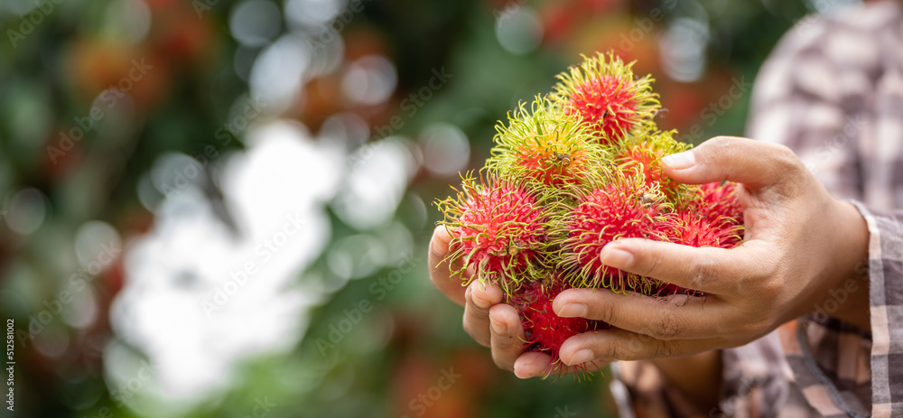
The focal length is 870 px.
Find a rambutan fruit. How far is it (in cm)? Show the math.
Position in the image: (607, 227)
Edge pixels: (572, 270), (653, 185)
Size in pixels = √((653 − 572)² + (270 − 185)²) = 117 px
Physical size ≈ 6.0 cm
Depth = focal length × physical size / size in pixels = 870 × 6.0 / 117 = 44.6 cm
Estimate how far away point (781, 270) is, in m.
0.468
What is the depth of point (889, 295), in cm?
51.8
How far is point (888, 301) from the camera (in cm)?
51.8
